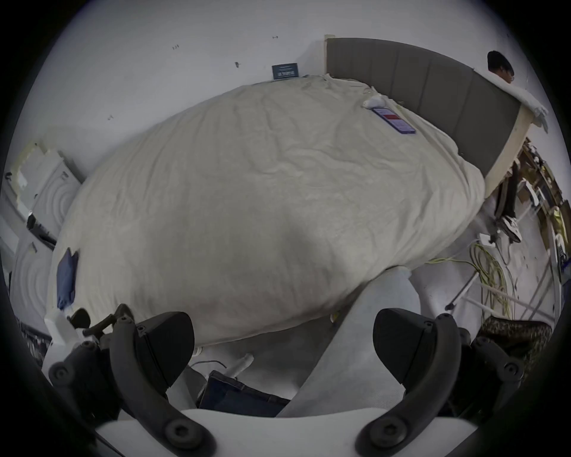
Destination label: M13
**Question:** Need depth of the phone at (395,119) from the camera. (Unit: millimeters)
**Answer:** The camera's distance to the phone at (395,119) comes out to 422 millimetres.

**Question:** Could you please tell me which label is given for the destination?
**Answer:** M13

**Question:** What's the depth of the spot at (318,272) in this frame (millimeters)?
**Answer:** Looking through the camera, the spot at (318,272) is about 235 millimetres away.

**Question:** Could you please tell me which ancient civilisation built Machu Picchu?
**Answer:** The Inca

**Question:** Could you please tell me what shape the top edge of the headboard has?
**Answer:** The top edge of the headboard is gently curved.

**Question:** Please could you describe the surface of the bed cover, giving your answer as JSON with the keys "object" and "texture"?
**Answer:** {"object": "bed cover", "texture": "wrinkled fabric"}

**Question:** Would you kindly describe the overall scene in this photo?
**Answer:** A large bed with a pale cover and a grey headboard fills most of a white-walled room, seen through a wide-angle lens. A few small items rest on the bed, and a person is partly visible behind the headboard. Cables and other equipment clutter the floor on the right, and dark gripper parts appear at the bottom.

